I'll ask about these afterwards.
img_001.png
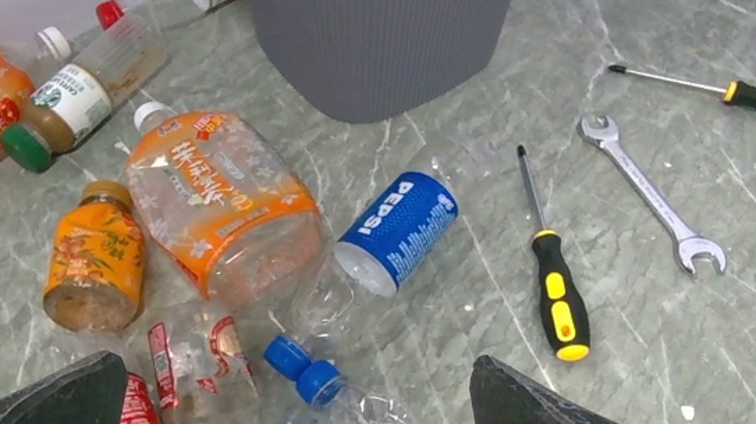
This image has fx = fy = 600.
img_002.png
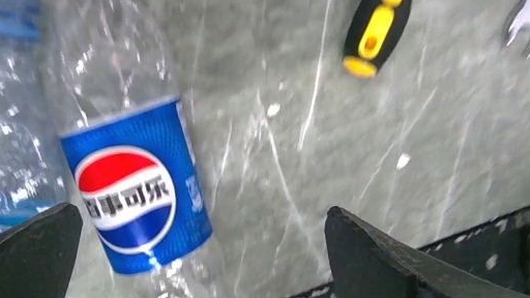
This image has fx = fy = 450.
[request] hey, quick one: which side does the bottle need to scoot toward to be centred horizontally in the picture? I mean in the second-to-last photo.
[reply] right
